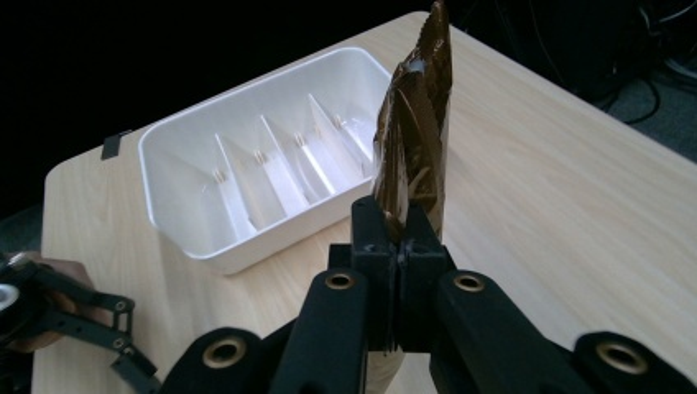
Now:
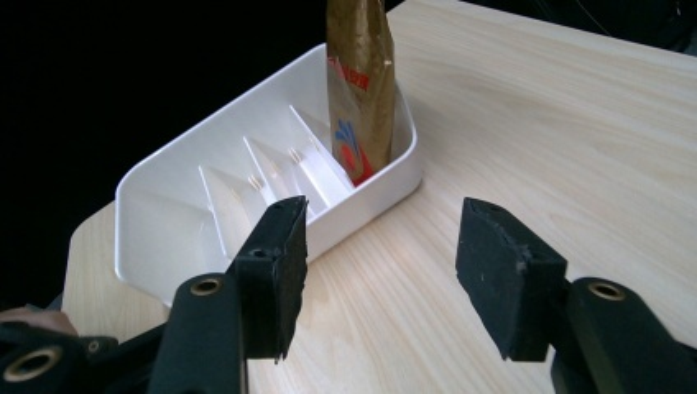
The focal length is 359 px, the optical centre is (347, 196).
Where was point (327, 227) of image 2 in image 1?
[335, 208]
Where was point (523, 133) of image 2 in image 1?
[496, 157]
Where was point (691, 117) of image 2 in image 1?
[613, 169]
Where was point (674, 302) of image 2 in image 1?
[582, 297]
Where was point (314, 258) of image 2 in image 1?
[315, 233]
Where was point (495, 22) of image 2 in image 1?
[484, 56]
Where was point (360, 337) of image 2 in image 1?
hidden
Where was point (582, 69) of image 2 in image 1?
[546, 115]
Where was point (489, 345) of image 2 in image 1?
hidden
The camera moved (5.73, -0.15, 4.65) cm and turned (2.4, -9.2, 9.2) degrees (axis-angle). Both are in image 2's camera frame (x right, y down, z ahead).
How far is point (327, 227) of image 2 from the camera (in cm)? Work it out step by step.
In image 1: (335, 208)
Lens distortion: small
Corrected for the turn = (335, 208) rotated by (-2.4, 9.2, -9.2) degrees = (396, 220)
Shift in x = 396 - 327 = 69 px
Pixels from centre = 396 - 347 = 49 px
Depth = (focal length * move right - pixels from centre * move ahead) / shift = (359 * 5.73 - 49 * 4.65) / 69 = (2057.07 - 227.85) / 69 = 1829.22 / 69 = 26.5 cm
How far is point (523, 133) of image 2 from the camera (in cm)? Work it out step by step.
In image 1: (496, 157)
Lens distortion: small
Corrected for the turn = (496, 157) rotated by (-2.4, 9.2, -9.2) degrees = (560, 140)
Shift in x = 560 - 523 = 37 px
Pixels from centre = 560 - 347 = 213 px
Depth = (focal length * move right - pixels from centre * move ahead) / shift = (359 * 5.73 - 213 * 4.65) / 37 = (2057.07 - 990.45) / 37 = 1066.62 / 37 = 28.8 cm
